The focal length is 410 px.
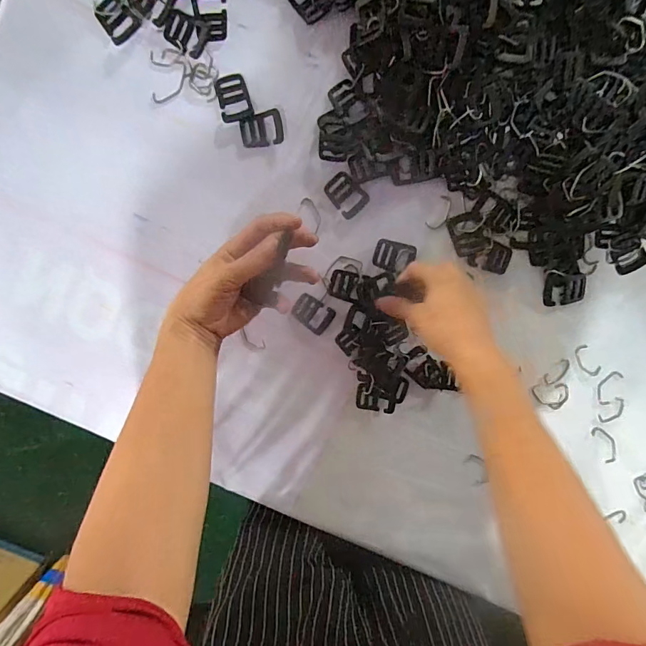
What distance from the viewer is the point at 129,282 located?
43.9 cm

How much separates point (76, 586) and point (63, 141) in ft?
1.286

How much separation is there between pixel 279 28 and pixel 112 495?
432 millimetres

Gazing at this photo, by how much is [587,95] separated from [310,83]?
26.3 centimetres

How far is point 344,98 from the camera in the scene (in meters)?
0.403

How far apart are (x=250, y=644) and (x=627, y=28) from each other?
2.178 ft

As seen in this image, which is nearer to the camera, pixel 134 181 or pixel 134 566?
pixel 134 566

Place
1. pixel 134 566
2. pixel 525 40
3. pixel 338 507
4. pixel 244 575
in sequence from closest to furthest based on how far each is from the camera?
pixel 134 566 → pixel 525 40 → pixel 244 575 → pixel 338 507

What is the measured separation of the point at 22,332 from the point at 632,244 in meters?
0.659

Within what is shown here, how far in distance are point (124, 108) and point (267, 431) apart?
37.1 centimetres

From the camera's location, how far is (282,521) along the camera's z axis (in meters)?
0.499

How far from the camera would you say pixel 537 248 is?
1.409 feet

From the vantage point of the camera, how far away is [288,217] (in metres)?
0.339

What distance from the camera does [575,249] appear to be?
426mm

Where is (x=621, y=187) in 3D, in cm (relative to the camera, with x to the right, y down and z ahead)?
(28.3, -12.9, 39.0)

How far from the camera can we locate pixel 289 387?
46.6 cm

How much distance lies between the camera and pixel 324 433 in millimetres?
474

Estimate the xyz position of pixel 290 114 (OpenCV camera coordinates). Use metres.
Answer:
(-0.033, -0.209, 0.412)

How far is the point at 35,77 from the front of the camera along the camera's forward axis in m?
0.403

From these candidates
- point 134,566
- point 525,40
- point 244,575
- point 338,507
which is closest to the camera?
point 134,566

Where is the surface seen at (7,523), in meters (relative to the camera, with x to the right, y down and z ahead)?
(-0.955, 0.606, 1.243)

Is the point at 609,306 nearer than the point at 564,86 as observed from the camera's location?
No

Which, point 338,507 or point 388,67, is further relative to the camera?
point 338,507
